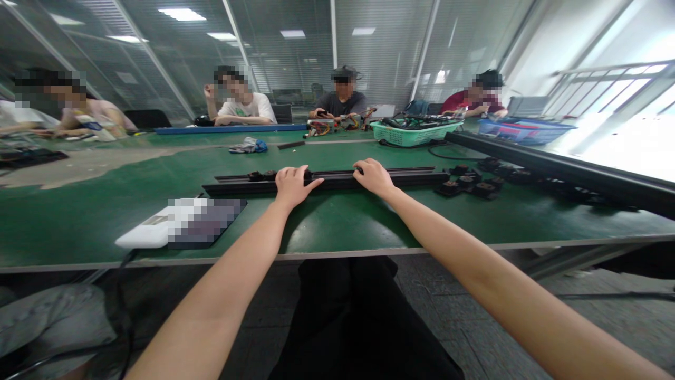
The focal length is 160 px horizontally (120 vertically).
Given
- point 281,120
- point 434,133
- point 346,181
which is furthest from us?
point 281,120

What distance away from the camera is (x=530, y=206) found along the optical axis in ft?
1.169

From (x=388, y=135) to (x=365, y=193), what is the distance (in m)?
0.562

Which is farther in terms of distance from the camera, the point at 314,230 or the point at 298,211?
the point at 298,211

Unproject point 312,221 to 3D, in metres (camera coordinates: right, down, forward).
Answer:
(-0.055, 0.069, 0.331)

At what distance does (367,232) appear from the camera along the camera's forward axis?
299 mm

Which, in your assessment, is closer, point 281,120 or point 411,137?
point 411,137

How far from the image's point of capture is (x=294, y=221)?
335mm

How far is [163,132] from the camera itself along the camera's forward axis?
1.208 meters

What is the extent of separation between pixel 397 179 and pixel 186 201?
0.570 m

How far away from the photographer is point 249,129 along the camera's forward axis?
120.0cm

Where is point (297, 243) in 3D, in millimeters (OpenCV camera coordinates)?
(-74, 113, 290)

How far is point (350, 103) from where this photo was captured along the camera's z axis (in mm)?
1613

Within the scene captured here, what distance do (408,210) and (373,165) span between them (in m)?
0.149

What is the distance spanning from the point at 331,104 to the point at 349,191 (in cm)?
173.3

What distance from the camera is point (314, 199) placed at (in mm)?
397

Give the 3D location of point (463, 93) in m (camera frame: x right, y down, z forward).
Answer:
(1.157, -1.264, 1.537)

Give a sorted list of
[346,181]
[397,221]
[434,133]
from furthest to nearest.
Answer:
[434,133] > [346,181] > [397,221]

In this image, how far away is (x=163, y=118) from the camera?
1.699 meters

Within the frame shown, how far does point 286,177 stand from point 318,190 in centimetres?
9.0

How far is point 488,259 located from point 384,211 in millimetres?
183

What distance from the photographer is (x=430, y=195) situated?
41.2 centimetres

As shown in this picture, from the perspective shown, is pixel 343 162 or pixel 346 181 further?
pixel 343 162
